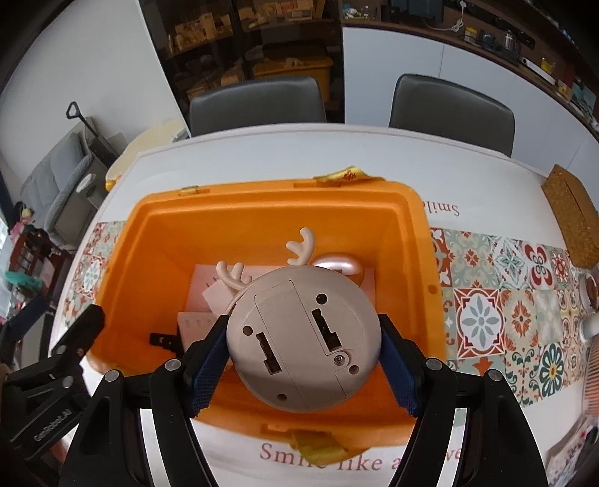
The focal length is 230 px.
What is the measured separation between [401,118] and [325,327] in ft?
1.87

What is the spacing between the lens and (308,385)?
3.44 inches

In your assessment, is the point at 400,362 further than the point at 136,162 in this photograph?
No

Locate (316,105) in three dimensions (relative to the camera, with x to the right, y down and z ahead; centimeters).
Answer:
(3.2, -36.4, 46.2)

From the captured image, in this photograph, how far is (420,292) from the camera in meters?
0.14

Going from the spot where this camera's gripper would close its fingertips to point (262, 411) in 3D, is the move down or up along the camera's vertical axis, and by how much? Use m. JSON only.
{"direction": "down", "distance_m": 0.056}

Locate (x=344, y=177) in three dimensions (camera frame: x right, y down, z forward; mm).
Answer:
(31, -61, 164)

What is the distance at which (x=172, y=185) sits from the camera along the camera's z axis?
0.44 m

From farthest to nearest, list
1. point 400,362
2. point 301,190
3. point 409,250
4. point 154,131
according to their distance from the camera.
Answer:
point 154,131
point 301,190
point 409,250
point 400,362

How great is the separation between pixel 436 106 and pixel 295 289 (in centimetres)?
60.0

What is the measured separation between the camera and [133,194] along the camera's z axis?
1.515 feet

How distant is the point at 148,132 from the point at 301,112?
148.7 centimetres

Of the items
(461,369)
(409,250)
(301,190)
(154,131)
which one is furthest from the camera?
(154,131)

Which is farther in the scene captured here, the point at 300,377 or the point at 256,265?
the point at 256,265

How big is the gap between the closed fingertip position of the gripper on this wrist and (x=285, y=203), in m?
0.11

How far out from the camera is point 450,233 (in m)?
0.31

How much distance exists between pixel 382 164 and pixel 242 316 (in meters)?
0.41

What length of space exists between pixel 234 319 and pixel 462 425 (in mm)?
309

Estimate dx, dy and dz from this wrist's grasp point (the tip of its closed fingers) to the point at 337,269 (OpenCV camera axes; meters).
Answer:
(0.035, -0.024, 0.118)

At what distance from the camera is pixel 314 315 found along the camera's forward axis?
9.2 centimetres

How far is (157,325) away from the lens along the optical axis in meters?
0.23

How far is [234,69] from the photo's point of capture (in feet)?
2.79

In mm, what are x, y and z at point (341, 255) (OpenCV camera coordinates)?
(42, -3, 248)

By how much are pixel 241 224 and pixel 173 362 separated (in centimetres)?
17.0

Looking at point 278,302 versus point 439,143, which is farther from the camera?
point 439,143

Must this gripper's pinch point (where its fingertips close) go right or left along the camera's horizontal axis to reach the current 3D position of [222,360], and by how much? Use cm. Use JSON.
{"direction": "left", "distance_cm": 3.7}

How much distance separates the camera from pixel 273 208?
0.20 metres
